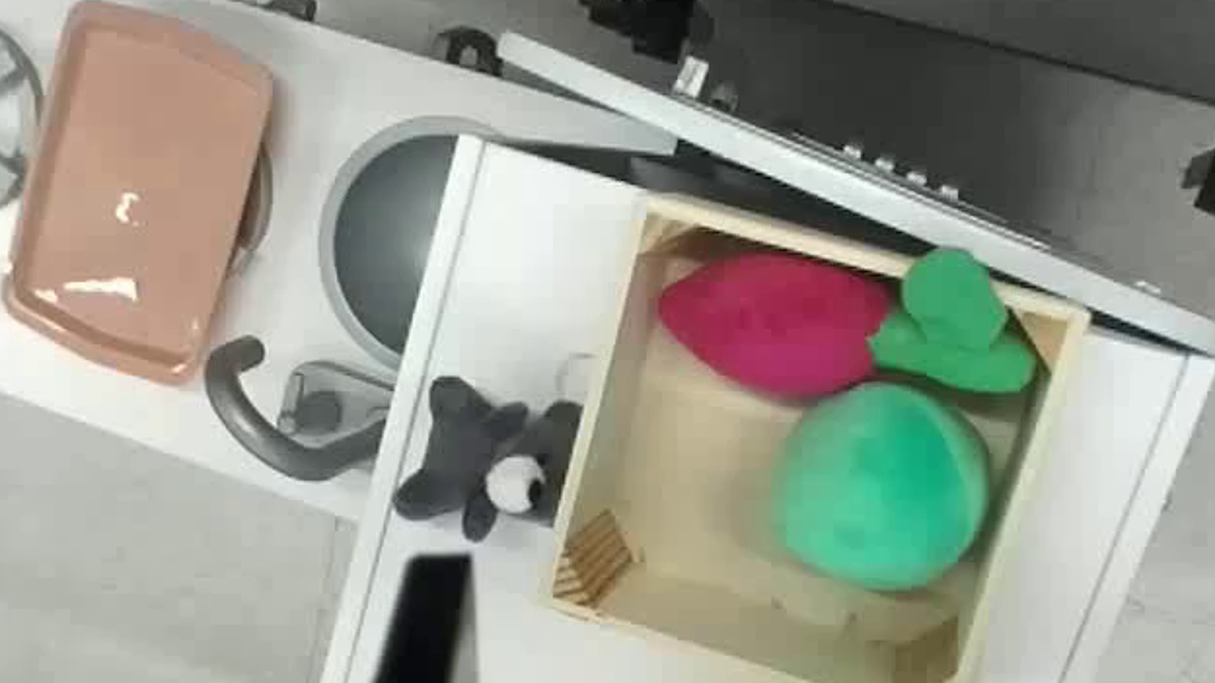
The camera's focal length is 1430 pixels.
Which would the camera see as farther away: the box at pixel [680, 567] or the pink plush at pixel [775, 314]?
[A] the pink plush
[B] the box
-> [B]
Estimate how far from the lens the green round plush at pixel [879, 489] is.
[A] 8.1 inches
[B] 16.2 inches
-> [B]
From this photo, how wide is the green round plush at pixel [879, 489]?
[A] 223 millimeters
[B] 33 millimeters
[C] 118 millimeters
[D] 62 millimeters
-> [D]
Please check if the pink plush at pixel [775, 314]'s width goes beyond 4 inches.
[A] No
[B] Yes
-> [A]
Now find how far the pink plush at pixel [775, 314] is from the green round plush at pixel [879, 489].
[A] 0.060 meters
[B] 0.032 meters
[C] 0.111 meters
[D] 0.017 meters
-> [A]
